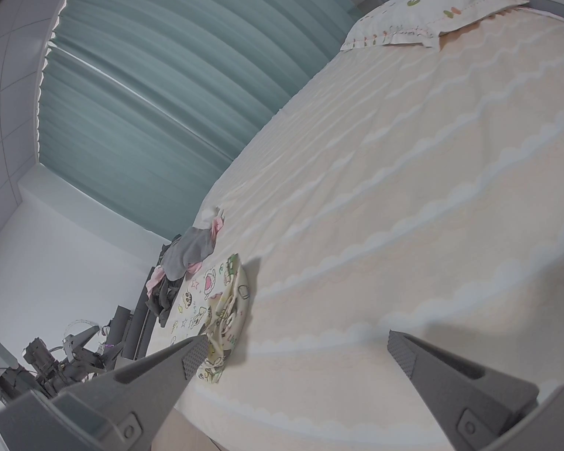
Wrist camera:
Identify the one closer to the camera: pixel (181, 81) or pixel (363, 238).
pixel (363, 238)
Tell me how far into the scene pixel (439, 296) sits, measured from the camera. Give it in cm. Leave out the unit.
9.7
Distance from camera: which is greater, pixel (226, 201) or pixel (205, 174)?
pixel (205, 174)
What's the range from the camera to pixel (178, 364) in cm? Leave out the unit.
6.1
How far back from the lens is pixel (129, 268) in cm? Leave out the unit.
202.2
Any idea how far pixel (439, 296) is from pixel (129, 268) in cm? Leave out the unit.
285.3
Please compute the straight-line distance between pixel (226, 201) and pixel (178, 364). Give it in cm. Leave out the unit.
73.3
